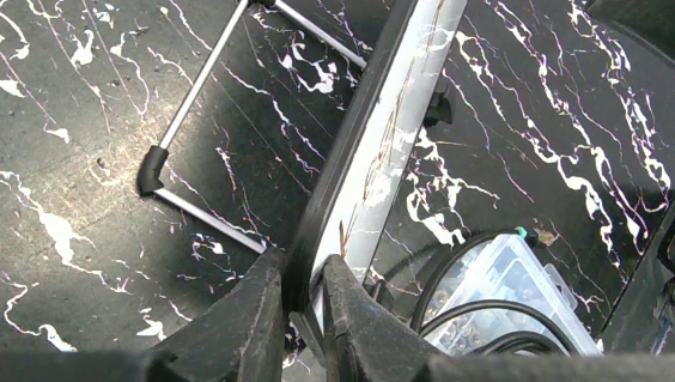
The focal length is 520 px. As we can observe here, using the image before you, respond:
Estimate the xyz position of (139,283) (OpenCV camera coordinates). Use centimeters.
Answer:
(-10.8, 5.0, 27.4)

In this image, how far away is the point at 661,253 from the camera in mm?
514

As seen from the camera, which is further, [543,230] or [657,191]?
[657,191]

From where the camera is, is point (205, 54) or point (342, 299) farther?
point (205, 54)

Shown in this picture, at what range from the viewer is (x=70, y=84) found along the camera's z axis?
27.2cm

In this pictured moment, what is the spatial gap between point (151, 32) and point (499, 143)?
0.914ft

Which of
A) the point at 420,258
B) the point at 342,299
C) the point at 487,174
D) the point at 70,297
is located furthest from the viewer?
the point at 487,174

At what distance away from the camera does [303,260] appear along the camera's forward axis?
0.123 meters

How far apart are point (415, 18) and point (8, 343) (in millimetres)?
238

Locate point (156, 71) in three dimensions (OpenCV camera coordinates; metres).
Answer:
(-0.106, -0.070, 0.296)

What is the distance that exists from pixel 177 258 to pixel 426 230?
0.588 feet

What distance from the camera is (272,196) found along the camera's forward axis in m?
0.322

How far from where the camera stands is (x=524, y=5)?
0.471m

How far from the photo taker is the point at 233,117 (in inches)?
12.46

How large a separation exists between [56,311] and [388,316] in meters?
0.222

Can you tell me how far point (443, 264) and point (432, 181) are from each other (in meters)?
0.062

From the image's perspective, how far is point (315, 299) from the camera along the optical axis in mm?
126

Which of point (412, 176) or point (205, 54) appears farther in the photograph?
point (412, 176)

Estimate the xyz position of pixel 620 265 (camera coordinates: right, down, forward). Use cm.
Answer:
(25.8, 6.8, 48.3)

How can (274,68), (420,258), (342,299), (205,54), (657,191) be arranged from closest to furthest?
(342,299) → (205,54) → (274,68) → (420,258) → (657,191)

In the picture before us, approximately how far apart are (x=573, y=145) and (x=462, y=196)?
147 millimetres

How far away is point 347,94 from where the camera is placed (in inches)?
14.25

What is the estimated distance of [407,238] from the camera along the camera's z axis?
0.369 metres
